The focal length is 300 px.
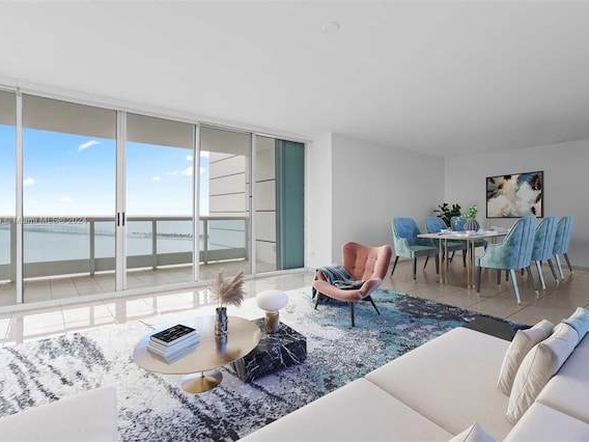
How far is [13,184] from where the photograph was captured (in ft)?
11.7

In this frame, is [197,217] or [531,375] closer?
[531,375]

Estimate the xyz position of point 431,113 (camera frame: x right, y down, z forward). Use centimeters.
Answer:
(207, -162, 465)

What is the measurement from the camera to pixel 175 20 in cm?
239

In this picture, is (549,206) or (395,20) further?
(549,206)

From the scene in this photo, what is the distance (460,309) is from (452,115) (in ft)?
9.68

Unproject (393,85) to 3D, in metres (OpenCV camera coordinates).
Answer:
(1.16, -1.59, 3.62)

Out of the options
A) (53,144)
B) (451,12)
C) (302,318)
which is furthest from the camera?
(53,144)

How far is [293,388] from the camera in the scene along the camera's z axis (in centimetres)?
196

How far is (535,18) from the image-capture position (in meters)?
2.42

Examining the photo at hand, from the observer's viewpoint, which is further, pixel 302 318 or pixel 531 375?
pixel 302 318

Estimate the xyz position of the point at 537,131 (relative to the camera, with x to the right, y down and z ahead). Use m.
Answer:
(4.35, -1.61, 5.59)

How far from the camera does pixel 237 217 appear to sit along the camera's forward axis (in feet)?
19.1

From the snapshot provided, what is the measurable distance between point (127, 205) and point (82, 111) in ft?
4.41

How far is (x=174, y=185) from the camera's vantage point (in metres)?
4.78

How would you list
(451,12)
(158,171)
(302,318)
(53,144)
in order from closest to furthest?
(451,12), (302,318), (53,144), (158,171)

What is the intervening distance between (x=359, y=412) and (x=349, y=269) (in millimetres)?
2866

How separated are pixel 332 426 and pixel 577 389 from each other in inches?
31.5

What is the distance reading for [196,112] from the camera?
14.9 ft

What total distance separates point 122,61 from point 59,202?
2122mm

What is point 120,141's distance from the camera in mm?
4175

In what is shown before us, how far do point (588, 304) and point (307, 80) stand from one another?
4.32m

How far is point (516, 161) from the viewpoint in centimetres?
704
